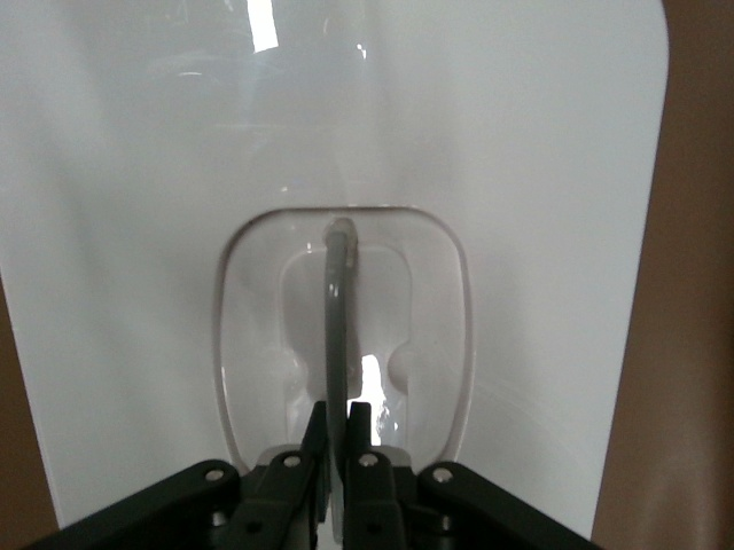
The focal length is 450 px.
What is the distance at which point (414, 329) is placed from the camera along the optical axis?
0.620 feet

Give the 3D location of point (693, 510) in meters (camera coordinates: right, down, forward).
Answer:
(0.356, 0.255, 0.487)

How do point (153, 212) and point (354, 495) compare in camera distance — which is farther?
point (153, 212)

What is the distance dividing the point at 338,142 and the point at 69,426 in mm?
164

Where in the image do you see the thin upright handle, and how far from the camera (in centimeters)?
(337, 321), 14.6 centimeters

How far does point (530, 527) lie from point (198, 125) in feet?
0.545

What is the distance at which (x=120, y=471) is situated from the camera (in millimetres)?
194

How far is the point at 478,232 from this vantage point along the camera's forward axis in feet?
0.595

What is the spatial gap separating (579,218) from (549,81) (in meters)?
0.054

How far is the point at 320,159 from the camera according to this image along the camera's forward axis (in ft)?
0.570

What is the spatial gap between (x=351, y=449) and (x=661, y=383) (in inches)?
17.23

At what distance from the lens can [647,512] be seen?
48.8 cm

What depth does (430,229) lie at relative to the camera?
0.182 m

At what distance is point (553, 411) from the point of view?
0.201 metres

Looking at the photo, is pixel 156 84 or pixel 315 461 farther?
pixel 156 84

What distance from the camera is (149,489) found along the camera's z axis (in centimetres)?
10.4

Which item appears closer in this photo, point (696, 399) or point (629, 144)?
point (629, 144)

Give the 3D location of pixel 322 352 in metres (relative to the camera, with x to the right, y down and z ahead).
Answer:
(-0.020, 0.030, 0.186)
